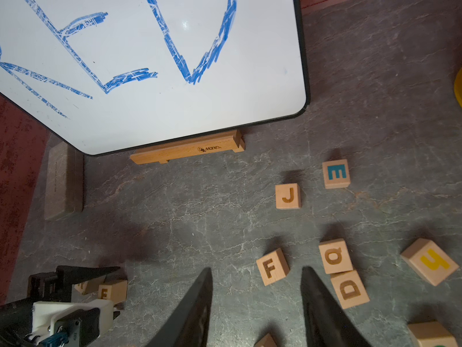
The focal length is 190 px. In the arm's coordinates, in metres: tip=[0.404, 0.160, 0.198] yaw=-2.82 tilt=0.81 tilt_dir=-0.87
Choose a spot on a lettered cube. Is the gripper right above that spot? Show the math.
Lettered cube: at (335, 256)
Where the gripper would land: (305, 249)
Offset right in the image ≈ 0.037 m
Offset up in the image ≈ -0.004 m
Image right, in the arm's axes = (cos(yaw), sin(yaw)) = (cos(-2.82), sin(-2.82)) = (-0.949, -0.316)
Image up, in the arm's axes = (-sin(yaw), cos(yaw)) = (0.316, -0.949)
Move = offset right * image right + offset up * image up = 0.037 * (-0.949, -0.316) + (-0.004) * (0.316, -0.949) = (-0.036, -0.008) m
Target = tip + move = (0.404, 0.160) + (-0.036, -0.008) = (0.368, 0.152) m
Length of the move = sqrt((-0.036)^2 + (-0.008)^2) = 0.037 m
Lined up (within 0.02 m)? 0.037 >= 0.02, so no
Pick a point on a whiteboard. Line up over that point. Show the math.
Whiteboard: at (160, 114)
Where the gripper would land: (305, 249)
Offset right in the image ≈ -0.173 m
Offset up in the image ≈ 0.166 m
Image right, in the arm's axes = (cos(yaw), sin(yaw)) = (cos(-2.82), sin(-2.82)) = (-0.949, -0.316)
Image up, in the arm's axes = (-sin(yaw), cos(yaw)) = (0.316, -0.949)
Move = offset right * image right + offset up * image up = -0.173 * (-0.949, -0.316) + 0.166 * (0.316, -0.949) = (0.217, -0.103) m
Target = tip + move = (0.404, 0.160) + (0.217, -0.103) = (0.621, 0.057) m
Length of the move = sqrt(0.217^2 + (-0.103)^2) = 0.240 m
Lined up already (within 0.02 m)? 0.240 >= 0.02, so no
